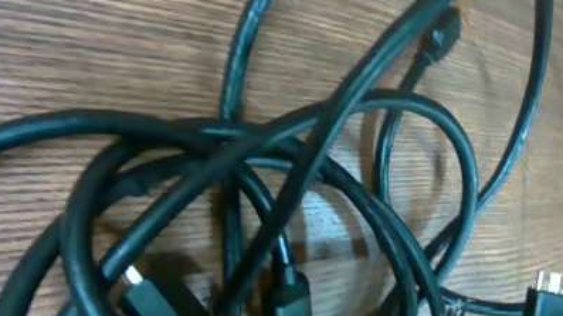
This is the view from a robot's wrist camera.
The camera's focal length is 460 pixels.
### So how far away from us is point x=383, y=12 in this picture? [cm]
17.8cm

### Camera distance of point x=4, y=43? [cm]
11.3cm

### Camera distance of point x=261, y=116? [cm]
14.8cm

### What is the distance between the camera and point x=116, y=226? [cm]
12.3cm

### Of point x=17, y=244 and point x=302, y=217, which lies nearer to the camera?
Point x=17, y=244

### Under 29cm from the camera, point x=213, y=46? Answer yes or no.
Yes

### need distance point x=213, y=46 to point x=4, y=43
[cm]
5.0cm

